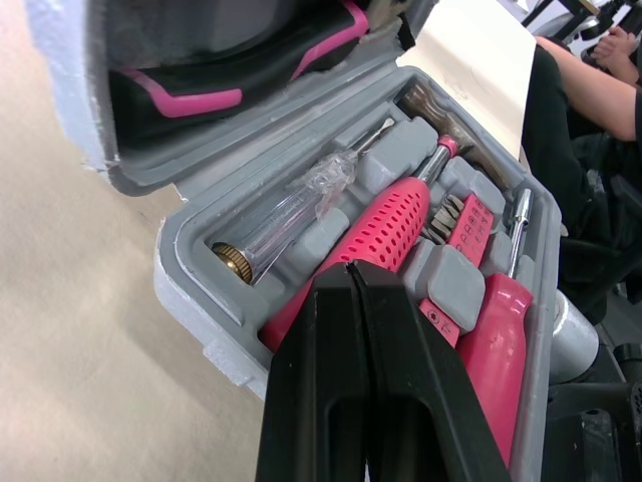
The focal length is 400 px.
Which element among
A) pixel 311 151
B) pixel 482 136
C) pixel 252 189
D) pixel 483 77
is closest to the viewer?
pixel 252 189

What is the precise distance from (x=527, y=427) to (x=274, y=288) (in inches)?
3.28

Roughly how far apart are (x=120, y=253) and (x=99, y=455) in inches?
1.87

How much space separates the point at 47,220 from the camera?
100 millimetres

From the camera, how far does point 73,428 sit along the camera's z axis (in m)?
0.084

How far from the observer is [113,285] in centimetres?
10.0

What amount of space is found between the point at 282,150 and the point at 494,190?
11.3cm

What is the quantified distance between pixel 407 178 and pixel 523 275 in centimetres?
6.5

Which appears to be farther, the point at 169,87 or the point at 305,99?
the point at 305,99

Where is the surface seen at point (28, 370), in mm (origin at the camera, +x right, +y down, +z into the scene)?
(-63, 29, 85)

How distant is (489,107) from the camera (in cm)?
28.1

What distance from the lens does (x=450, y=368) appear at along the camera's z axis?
62 millimetres

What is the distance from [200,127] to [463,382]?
0.300 feet

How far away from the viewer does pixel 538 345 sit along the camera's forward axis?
135mm

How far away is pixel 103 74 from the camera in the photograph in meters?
0.070

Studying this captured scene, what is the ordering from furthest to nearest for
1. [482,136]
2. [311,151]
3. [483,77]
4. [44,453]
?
[483,77]
[482,136]
[311,151]
[44,453]

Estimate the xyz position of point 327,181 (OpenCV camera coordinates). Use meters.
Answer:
(0.003, -0.020, 0.137)

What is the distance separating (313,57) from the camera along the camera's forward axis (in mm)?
136

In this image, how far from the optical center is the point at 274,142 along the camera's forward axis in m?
0.128

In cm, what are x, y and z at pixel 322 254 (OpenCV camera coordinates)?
(0.1, 0.5, 12.3)

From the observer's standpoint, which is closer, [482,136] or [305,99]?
[305,99]

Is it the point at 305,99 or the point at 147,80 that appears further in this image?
the point at 305,99

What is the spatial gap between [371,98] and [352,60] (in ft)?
0.065
